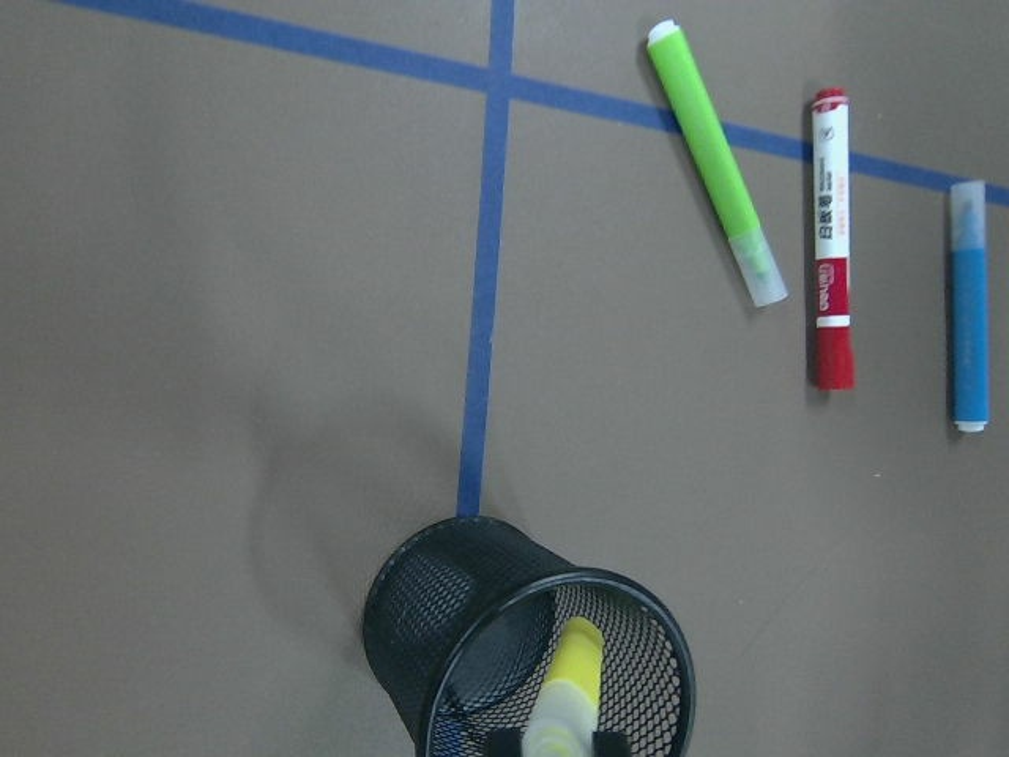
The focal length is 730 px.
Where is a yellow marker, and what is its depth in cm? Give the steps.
Pixel: (565, 710)
Endpoints: (543, 685), (599, 695)
Size in pixels = √((599 − 543)² + (695 − 685)²) = 57 px
Real size ≈ 1.3 cm
Distance from the camera = focal length × real size / size in pixels = 730 × 1.3 / 57 = 16.6 cm
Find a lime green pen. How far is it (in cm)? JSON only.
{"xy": [670, 54], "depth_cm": 31.6}
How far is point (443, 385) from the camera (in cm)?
29.6
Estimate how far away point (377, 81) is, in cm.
28.2
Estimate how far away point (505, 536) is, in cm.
27.6
